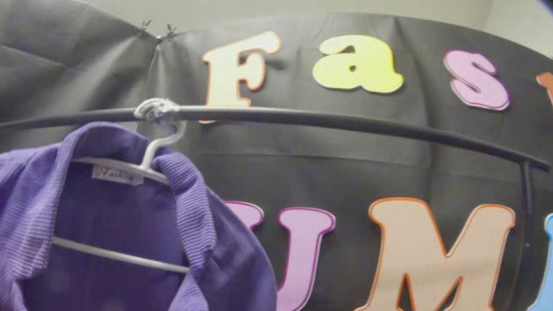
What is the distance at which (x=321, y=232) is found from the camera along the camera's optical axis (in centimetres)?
58.0

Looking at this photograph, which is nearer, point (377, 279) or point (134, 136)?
point (134, 136)

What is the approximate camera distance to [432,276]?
1.543 ft

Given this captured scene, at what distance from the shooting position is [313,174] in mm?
648

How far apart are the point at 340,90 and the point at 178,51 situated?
2.236 feet

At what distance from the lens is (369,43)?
783 millimetres

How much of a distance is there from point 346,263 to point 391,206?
0.526 feet

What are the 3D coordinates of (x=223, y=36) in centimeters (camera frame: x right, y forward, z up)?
(-16.5, 99.1, 52.5)

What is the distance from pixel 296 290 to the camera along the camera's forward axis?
1.785 feet

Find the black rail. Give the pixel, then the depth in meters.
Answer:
[347, 122], 0.290 meters

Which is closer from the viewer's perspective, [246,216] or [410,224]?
[410,224]

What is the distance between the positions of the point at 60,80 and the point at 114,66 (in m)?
0.24

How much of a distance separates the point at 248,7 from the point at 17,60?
2.888 ft

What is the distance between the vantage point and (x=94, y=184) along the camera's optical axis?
0.21 meters

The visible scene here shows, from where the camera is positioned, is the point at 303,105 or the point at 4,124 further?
the point at 303,105

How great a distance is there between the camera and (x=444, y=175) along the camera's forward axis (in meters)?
0.56

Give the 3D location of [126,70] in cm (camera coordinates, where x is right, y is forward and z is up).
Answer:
(-50.6, 88.5, 37.5)

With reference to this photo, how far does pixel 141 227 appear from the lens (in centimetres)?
23.6
